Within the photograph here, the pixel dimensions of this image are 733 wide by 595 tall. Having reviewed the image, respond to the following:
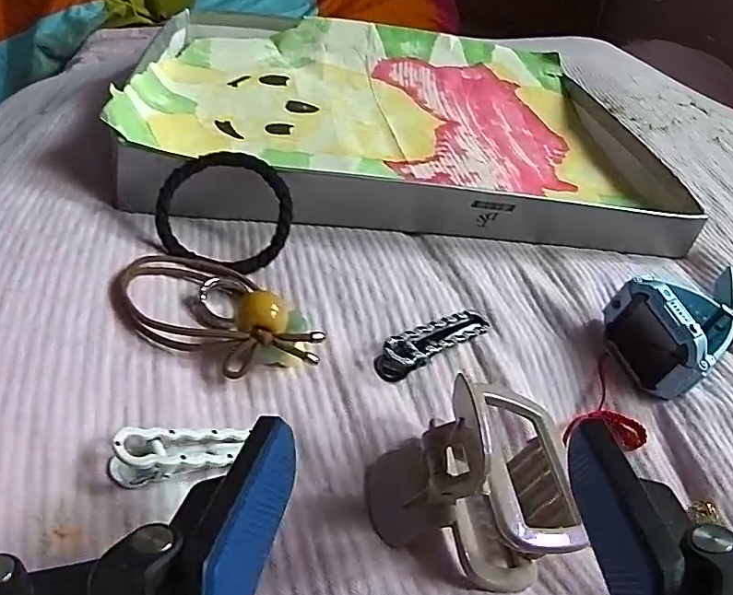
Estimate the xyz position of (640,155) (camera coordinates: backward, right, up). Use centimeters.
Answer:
(-39.0, 20.8, 11.0)

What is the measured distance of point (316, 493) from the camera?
0.514ft

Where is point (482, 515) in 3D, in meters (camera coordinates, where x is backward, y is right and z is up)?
(-0.146, 0.031, -0.060)

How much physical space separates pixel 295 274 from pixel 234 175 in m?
0.052

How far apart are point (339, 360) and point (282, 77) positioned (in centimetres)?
27.6

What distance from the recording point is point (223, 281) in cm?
21.5

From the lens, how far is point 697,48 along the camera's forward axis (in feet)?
4.170

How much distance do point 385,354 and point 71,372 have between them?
108 mm

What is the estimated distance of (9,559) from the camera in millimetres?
69

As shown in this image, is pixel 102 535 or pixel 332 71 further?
pixel 332 71

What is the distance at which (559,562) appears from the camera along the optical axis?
0.156 metres

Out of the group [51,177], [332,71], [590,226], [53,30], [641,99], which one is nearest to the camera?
[51,177]

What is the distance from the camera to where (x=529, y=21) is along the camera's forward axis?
1.615 m

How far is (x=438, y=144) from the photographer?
0.369 meters

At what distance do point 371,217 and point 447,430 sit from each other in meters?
0.136

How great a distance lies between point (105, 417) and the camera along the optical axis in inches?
5.92

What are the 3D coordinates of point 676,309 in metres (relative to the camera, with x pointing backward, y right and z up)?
(-0.220, 0.133, -0.006)

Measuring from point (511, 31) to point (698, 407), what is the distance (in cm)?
169.4

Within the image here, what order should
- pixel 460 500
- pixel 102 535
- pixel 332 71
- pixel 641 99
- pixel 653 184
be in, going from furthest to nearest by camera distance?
pixel 641 99, pixel 332 71, pixel 653 184, pixel 460 500, pixel 102 535

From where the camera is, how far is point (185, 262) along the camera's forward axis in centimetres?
21.8

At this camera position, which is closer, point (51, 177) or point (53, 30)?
point (51, 177)

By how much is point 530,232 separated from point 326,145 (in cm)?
13.1

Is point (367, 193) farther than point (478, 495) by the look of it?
Yes
